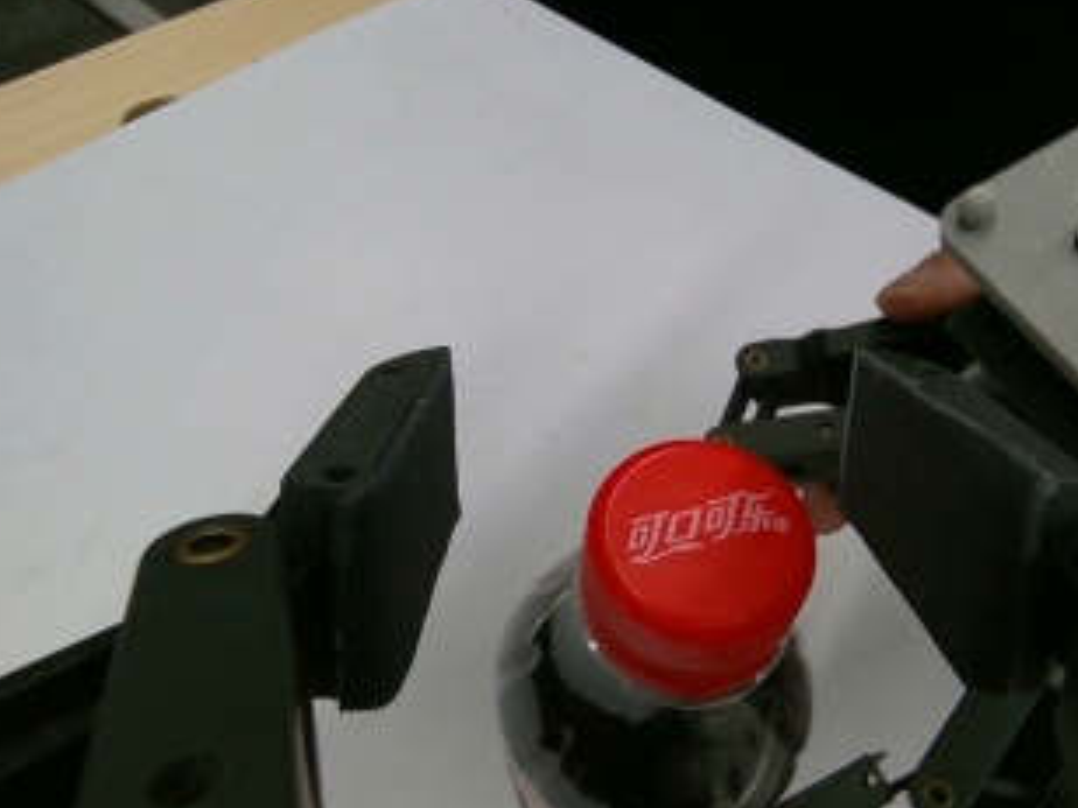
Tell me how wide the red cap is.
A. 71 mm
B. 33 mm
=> B
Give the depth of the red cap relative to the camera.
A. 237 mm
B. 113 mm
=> B
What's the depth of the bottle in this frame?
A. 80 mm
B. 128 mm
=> B
